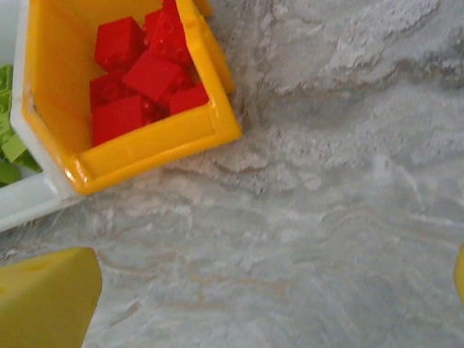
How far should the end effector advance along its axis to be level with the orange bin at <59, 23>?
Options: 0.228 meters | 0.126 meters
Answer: 0.228 meters
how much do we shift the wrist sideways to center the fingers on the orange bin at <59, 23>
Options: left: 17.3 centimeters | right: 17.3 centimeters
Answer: left: 17.3 centimeters
